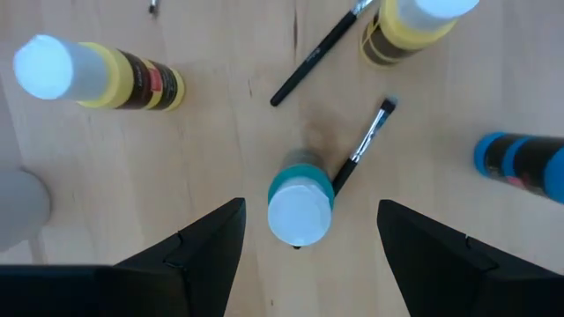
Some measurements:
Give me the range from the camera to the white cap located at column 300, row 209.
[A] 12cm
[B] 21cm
A

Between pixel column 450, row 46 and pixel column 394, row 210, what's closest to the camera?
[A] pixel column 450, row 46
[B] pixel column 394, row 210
B

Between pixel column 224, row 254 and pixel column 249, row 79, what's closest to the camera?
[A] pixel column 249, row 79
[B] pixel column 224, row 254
B

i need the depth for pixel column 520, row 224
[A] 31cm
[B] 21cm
B

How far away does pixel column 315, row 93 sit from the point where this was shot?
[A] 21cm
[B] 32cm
A

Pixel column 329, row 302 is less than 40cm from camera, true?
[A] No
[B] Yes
B

